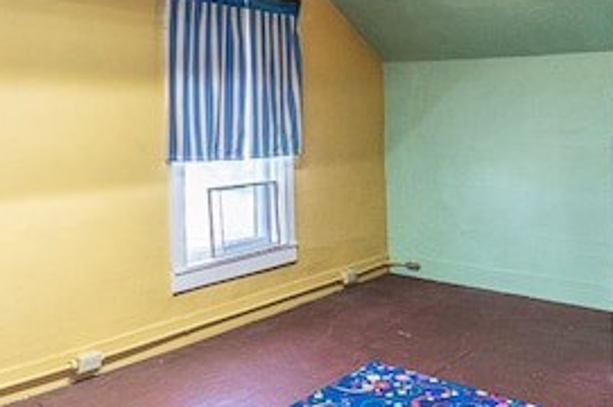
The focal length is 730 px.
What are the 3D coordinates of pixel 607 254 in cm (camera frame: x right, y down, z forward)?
(211, 37, 536)

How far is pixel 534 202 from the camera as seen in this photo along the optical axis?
18.7ft

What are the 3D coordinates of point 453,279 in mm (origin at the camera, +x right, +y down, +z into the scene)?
(1203, 636, 6181)

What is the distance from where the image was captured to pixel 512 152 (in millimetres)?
5771

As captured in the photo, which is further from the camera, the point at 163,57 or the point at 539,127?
the point at 539,127

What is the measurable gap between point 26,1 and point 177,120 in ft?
3.83

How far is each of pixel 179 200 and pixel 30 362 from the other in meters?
1.38

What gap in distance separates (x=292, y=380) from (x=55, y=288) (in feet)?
4.47

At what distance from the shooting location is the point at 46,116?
3654 mm

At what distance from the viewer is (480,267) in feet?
19.8

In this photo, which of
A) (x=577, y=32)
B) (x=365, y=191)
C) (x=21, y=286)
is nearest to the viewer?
(x=21, y=286)

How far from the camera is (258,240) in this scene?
17.2 feet

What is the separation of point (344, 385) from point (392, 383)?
251 mm

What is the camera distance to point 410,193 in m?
6.36

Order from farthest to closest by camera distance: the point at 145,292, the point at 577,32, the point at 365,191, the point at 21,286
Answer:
the point at 365,191 > the point at 577,32 > the point at 145,292 > the point at 21,286

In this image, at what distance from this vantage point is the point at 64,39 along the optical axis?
3720 mm

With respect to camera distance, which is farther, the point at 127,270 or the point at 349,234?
the point at 349,234

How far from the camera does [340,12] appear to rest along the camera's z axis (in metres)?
5.77

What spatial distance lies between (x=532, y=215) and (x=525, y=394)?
2.25 m

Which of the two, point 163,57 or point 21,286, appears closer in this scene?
point 21,286

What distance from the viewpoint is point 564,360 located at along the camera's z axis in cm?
426

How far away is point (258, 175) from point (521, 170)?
2.05m

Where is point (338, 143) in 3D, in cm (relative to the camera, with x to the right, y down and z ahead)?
(23, -48, 586)
